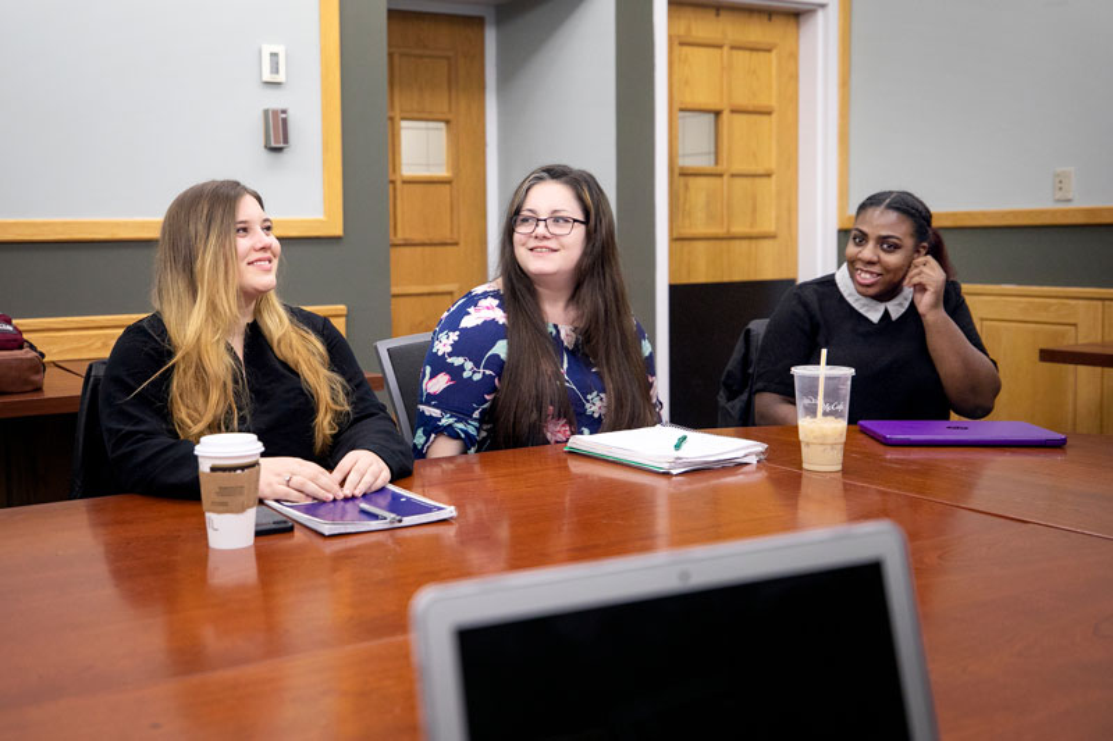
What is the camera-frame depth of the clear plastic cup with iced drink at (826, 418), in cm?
176.9
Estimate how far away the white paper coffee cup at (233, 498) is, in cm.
130.8
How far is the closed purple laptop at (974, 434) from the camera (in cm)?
199.0
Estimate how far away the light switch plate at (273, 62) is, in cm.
389.6
